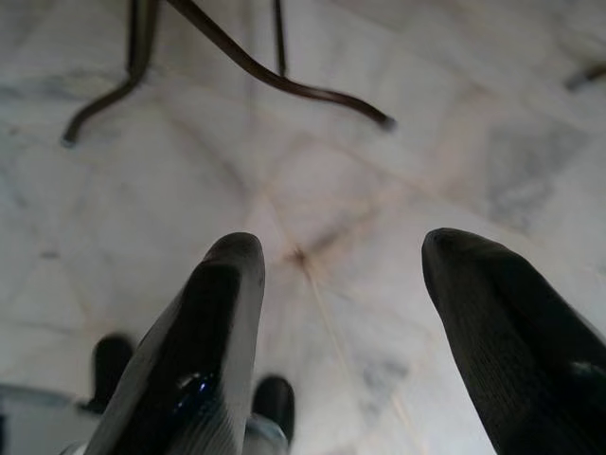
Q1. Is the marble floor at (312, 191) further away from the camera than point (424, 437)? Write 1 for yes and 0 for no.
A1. 1

